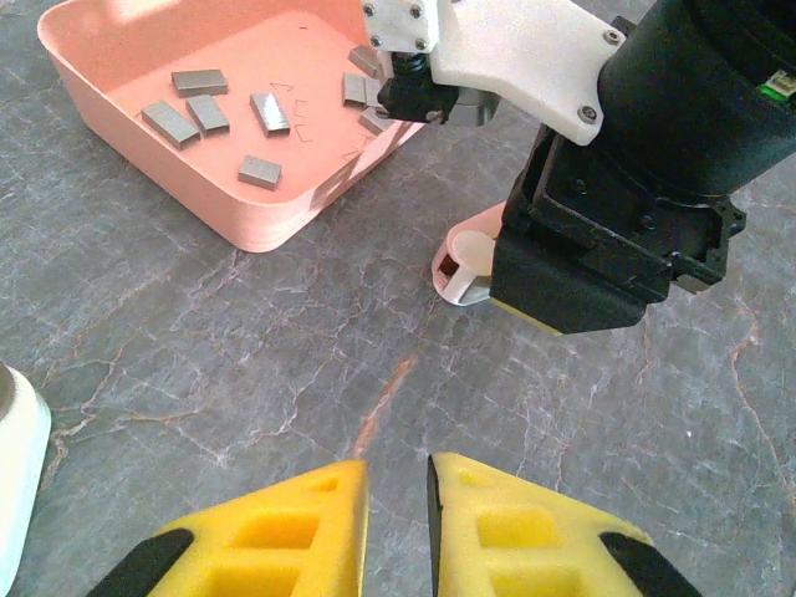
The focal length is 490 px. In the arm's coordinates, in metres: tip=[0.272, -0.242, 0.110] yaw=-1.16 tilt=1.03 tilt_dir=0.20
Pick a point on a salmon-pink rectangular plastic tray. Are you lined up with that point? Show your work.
Salmon-pink rectangular plastic tray: pixel (268, 218)
Where the gripper would land if lowered vertically: (308, 533)
Error right in the image: about -0.032 m
Error up in the image: about 0.109 m
Image right, in the arm's axes = (cos(yaw), sin(yaw)) = (cos(-1.16), sin(-1.16)) = (0.399, -0.917)
Image up, in the arm's axes = (-sin(yaw), cos(yaw)) = (0.917, 0.399)
Move = error right * image right + error up * image up = -0.032 * (0.399, -0.917) + 0.109 * (0.917, 0.399) = (0.087, 0.073) m
Goal = tip + move = (0.272, -0.242) + (0.087, 0.073) = (0.359, -0.169) m
Distance to move = sqrt(0.087^2 + 0.073^2) = 0.114 m
Lined up (within 0.02 m)? 0.114 >= 0.02, so no
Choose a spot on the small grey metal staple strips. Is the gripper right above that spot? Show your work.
Small grey metal staple strips: pixel (205, 112)
Where the gripper would land if lowered vertically: (308, 533)
Error right in the image: about -0.070 m
Error up in the image: about 0.187 m
Image right, in the arm's axes = (cos(yaw), sin(yaw)) = (cos(-1.16), sin(-1.16)) = (0.399, -0.917)
Image up, in the arm's axes = (-sin(yaw), cos(yaw)) = (0.917, 0.399)
Move = error right * image right + error up * image up = -0.070 * (0.399, -0.917) + 0.187 * (0.917, 0.399) = (0.144, 0.139) m
Goal = tip + move = (0.272, -0.242) + (0.144, 0.139) = (0.416, -0.103) m
Distance to move = sqrt(0.144^2 + 0.139^2) = 0.200 m
Lined up (within 0.02 m)? 0.200 >= 0.02, so no
